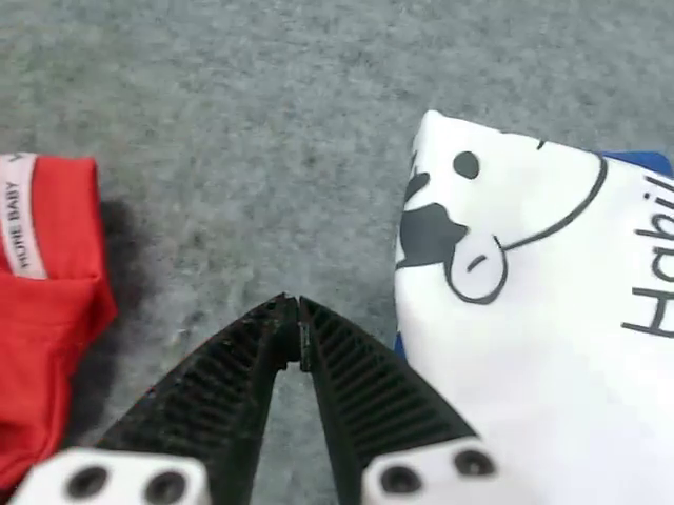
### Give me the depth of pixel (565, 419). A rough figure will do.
About 6in

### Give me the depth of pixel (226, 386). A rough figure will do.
About 4in

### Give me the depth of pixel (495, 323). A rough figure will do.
About 6in

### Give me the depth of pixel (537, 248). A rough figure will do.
About 7in

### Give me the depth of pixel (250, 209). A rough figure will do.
About 8in

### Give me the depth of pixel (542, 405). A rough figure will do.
About 6in

